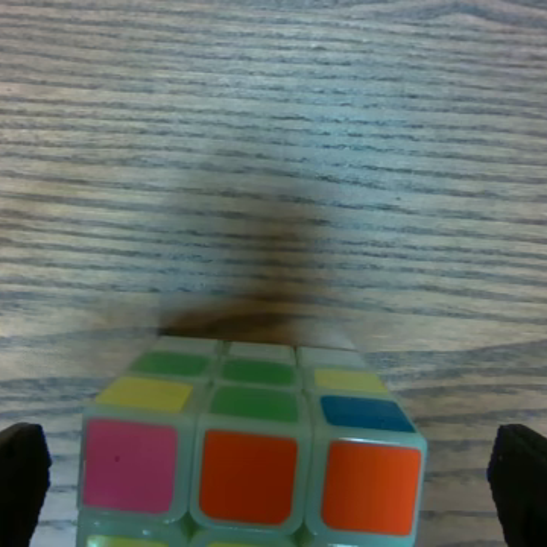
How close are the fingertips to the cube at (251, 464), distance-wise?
Approximately 18 millimeters.

